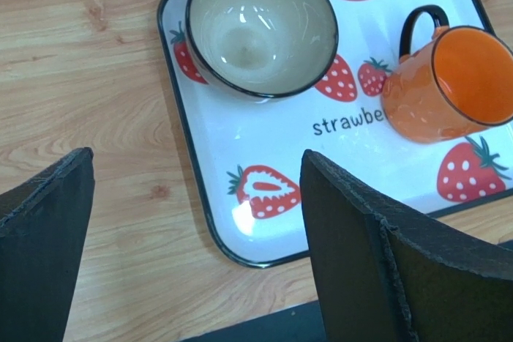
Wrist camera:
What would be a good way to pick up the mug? Grip it gently by its handle
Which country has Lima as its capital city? Peru
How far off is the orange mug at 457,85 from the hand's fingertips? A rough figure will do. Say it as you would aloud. Thirty-nine centimetres.
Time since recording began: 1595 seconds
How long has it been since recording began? 1595 seconds
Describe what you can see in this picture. A white tray with a dark rim and strawberry pictures sits on a light wooden surface. On it are a grey-green bowl and an orange mug lying tilted with a dark handle. Two dark gripper fingers reach in from the lower edge of the view.
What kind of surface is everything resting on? A light wood-grain surface
